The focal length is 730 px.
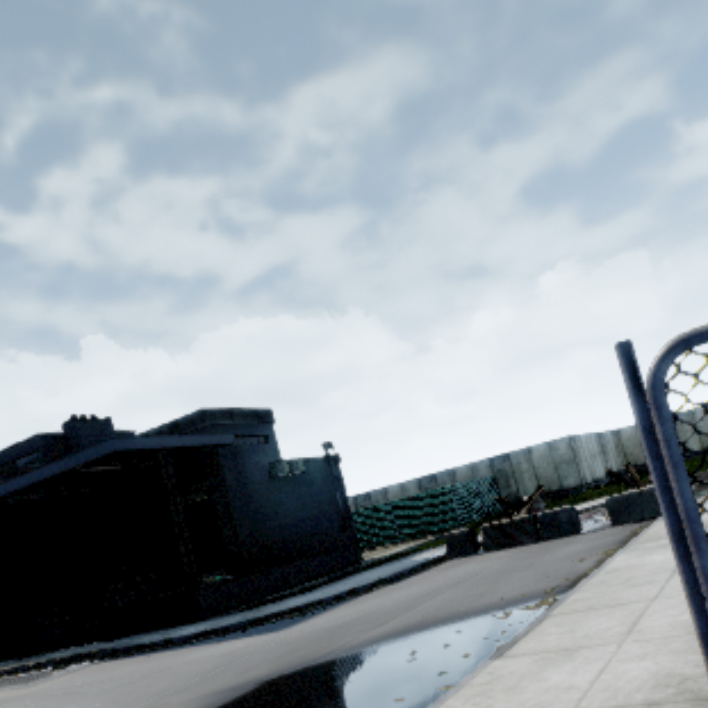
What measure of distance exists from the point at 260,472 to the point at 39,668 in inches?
407

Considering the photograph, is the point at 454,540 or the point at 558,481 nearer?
the point at 454,540

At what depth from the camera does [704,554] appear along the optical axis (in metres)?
2.66

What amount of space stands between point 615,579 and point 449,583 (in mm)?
6765

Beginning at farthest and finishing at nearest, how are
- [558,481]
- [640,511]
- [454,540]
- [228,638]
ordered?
1. [558,481]
2. [454,540]
3. [640,511]
4. [228,638]

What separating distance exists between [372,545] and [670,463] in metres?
37.5

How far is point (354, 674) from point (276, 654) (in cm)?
383

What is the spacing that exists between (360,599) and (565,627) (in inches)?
421

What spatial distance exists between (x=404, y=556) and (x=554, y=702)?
74.0ft

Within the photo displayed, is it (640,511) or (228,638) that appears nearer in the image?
(228,638)

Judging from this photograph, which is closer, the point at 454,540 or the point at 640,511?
the point at 640,511

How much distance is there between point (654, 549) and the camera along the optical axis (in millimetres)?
12340

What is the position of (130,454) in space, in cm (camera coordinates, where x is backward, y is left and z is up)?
(-2353, 725, -358)

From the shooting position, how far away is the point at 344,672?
947cm

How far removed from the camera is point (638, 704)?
489 cm

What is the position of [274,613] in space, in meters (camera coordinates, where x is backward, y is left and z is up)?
(-18.31, 2.09, -7.04)

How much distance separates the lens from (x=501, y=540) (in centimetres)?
2187

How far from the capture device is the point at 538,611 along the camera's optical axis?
10.4 metres

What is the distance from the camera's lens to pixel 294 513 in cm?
2870

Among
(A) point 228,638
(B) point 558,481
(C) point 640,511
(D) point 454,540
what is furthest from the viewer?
(B) point 558,481

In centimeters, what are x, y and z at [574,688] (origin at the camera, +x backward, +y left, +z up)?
(-563, -184, -283)

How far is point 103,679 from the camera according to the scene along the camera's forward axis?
15.1m

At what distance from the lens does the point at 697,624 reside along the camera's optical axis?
264 cm
